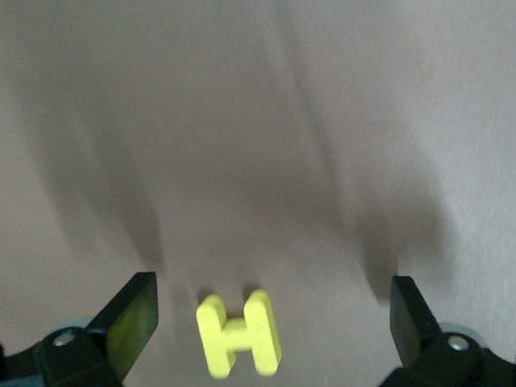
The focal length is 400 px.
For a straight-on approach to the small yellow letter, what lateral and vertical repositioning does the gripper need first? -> 2 centimeters to the left, 1 centimeter down.
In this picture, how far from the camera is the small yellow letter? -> About 16 centimeters.
